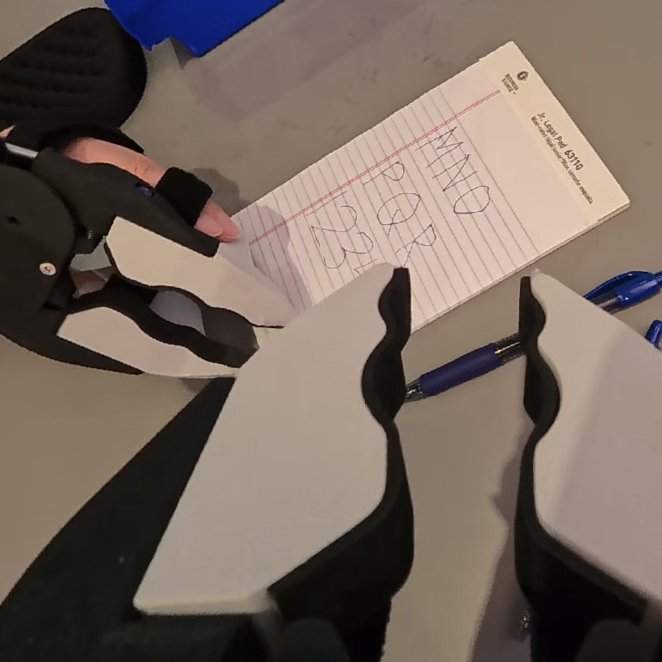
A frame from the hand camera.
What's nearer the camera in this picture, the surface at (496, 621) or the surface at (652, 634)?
the surface at (652, 634)
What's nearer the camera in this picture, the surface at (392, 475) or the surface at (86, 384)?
the surface at (392, 475)
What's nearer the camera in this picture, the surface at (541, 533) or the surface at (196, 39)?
the surface at (541, 533)
